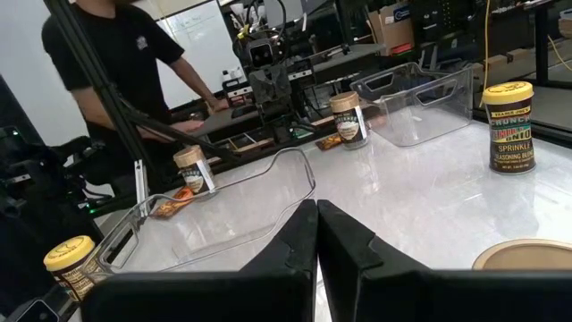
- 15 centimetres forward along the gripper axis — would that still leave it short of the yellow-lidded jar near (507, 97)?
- Yep.
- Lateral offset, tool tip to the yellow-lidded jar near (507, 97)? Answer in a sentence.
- My estimate is 24.2 centimetres to the right.
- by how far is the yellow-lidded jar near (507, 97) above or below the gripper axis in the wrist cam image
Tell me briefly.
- Around 0.8 centimetres up, I think.
